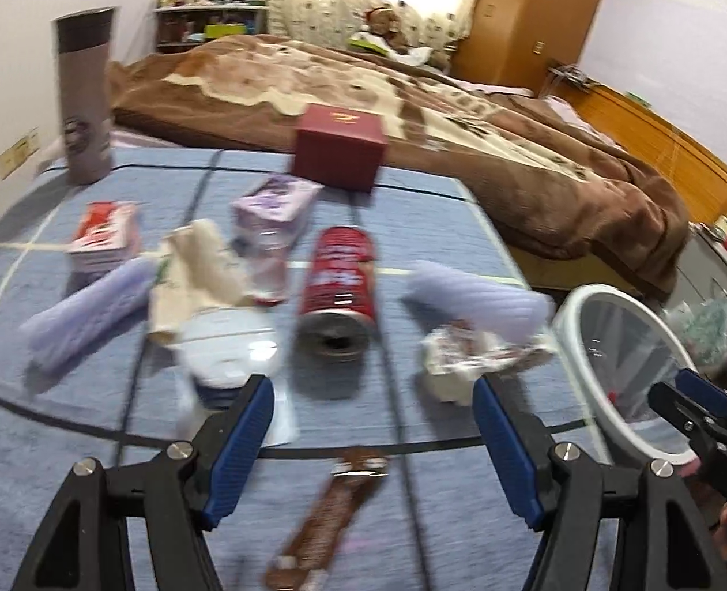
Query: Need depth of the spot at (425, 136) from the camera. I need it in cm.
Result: 76.1 cm.
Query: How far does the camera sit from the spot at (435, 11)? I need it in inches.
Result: 76.3 in.
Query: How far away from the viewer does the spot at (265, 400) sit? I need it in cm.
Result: 10.8 cm.
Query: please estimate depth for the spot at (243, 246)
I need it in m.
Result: 0.282 m.
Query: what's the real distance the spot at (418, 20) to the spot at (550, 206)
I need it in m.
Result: 2.226 m.
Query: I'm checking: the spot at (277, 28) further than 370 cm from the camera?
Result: No.
